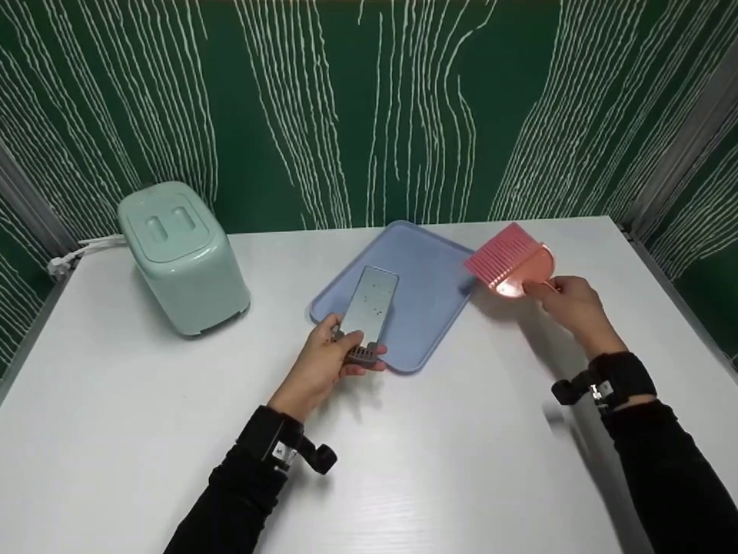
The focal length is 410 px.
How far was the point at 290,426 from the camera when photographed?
0.48m

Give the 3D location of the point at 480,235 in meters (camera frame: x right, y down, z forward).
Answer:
(0.229, -0.085, 0.839)

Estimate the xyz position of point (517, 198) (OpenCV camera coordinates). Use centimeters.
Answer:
(30.3, -15.9, 83.8)

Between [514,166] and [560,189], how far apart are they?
5.12 inches

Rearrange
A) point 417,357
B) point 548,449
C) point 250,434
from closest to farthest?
point 250,434, point 548,449, point 417,357

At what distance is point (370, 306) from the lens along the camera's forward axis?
61.5cm

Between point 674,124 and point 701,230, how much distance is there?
19.8cm

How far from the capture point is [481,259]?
684 millimetres

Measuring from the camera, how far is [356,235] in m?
0.84

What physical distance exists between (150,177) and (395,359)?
0.54 metres

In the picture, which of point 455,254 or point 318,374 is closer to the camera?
point 318,374

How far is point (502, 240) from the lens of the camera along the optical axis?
69.5 cm

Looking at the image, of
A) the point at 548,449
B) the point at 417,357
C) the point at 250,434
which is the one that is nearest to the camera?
the point at 250,434

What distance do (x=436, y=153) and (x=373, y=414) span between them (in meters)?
0.46

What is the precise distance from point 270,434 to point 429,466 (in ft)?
0.71

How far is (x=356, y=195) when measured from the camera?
0.79 m

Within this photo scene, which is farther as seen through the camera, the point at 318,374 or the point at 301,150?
the point at 301,150

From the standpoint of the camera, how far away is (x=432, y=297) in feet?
2.36

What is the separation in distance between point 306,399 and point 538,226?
614mm

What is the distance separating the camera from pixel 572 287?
0.59 m

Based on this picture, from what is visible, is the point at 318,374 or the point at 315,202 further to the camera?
the point at 315,202

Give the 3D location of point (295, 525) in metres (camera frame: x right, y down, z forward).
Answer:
(-0.088, 0.298, 0.483)

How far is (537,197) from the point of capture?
0.84 metres
